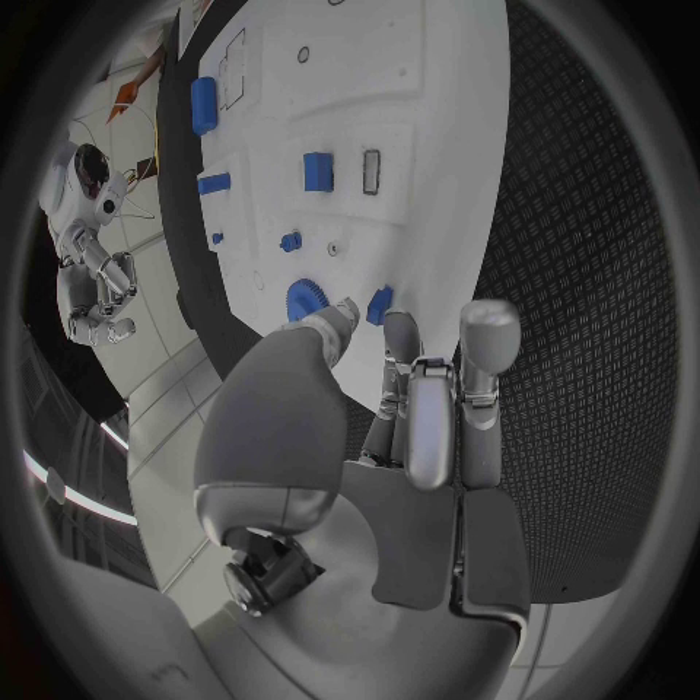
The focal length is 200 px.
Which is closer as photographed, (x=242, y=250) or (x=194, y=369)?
(x=242, y=250)

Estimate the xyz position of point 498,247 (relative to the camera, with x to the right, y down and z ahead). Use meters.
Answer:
(0.085, -0.048, 0.091)

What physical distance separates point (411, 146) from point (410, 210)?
31 mm

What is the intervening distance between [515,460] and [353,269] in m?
0.199

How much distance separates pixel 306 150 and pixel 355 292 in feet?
0.320

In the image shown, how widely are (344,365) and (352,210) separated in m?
0.124

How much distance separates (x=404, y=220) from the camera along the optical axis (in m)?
0.108

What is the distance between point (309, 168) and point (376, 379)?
0.153 meters

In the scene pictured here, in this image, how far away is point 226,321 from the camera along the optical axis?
0.383 m

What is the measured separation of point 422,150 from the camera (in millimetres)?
86

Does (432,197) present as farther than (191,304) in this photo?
No

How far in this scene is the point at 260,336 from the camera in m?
0.301

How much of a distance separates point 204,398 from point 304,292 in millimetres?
1809

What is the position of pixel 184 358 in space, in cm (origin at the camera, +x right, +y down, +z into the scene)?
(-140.5, 5.3, 130.3)

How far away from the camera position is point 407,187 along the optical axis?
9.7cm

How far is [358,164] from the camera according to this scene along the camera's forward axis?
0.104 m

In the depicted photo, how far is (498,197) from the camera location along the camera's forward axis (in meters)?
0.080

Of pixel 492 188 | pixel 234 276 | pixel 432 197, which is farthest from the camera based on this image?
pixel 234 276

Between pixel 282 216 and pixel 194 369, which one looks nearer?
pixel 282 216

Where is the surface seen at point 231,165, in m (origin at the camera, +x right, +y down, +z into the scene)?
(-0.132, -0.161, 0.155)

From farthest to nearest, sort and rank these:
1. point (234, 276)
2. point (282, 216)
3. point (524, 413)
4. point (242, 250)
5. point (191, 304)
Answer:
point (191, 304) > point (234, 276) > point (242, 250) > point (282, 216) > point (524, 413)

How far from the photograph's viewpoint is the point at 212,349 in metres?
0.618

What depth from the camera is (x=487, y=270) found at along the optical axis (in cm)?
10.0
